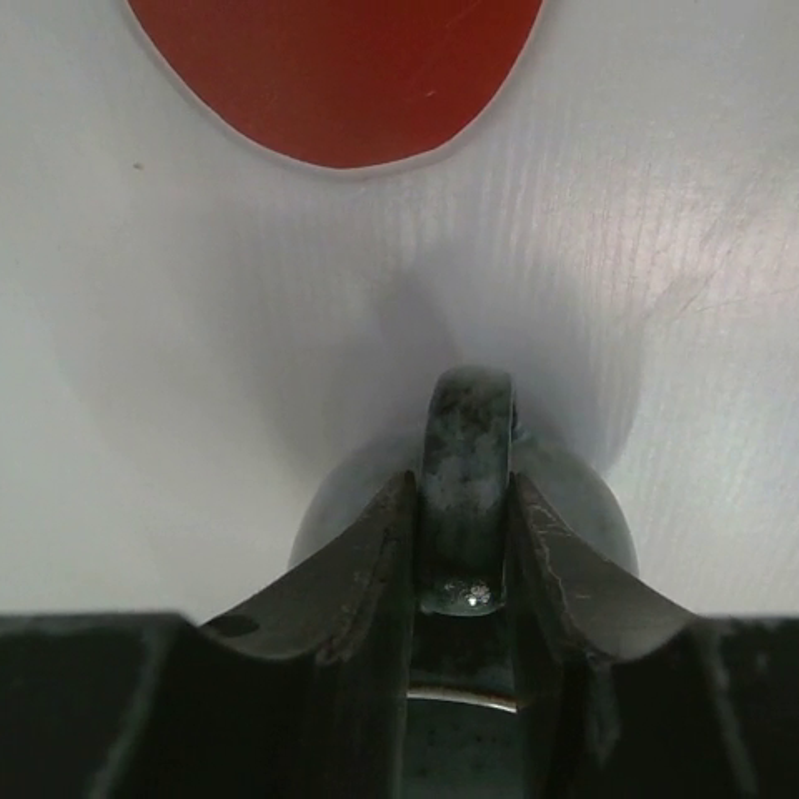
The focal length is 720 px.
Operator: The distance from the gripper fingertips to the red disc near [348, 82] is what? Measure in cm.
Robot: 8.6 centimetres
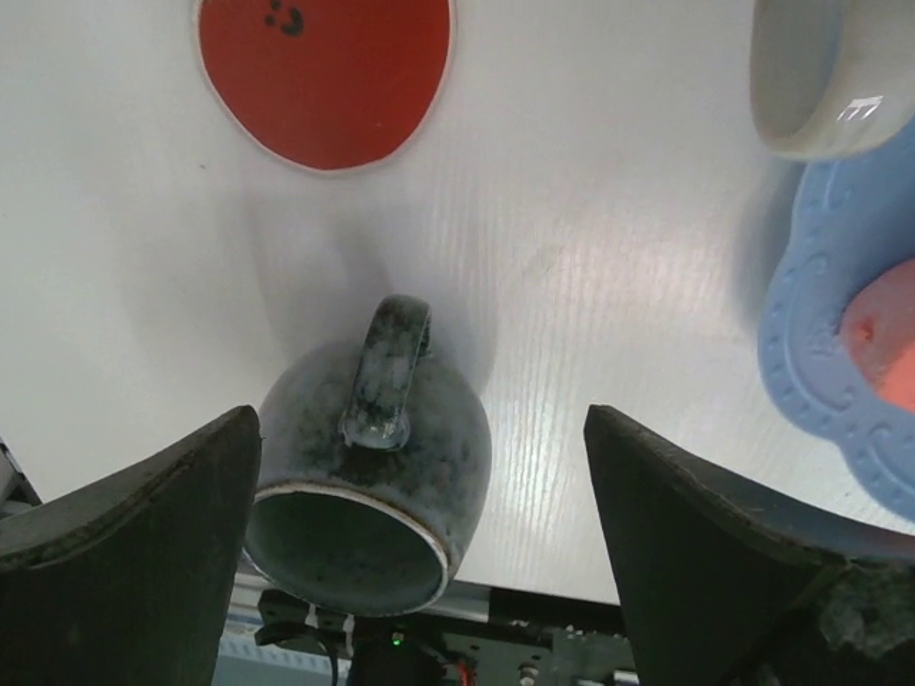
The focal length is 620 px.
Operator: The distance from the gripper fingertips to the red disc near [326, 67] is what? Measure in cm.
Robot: 12.0 centimetres
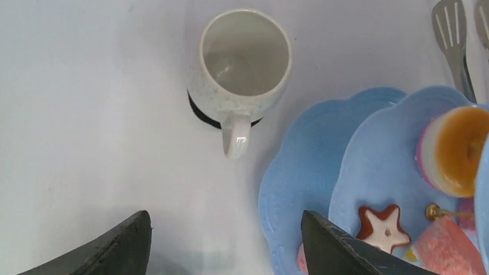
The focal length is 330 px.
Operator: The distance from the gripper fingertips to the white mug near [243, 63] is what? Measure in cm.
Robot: 24.5 centimetres
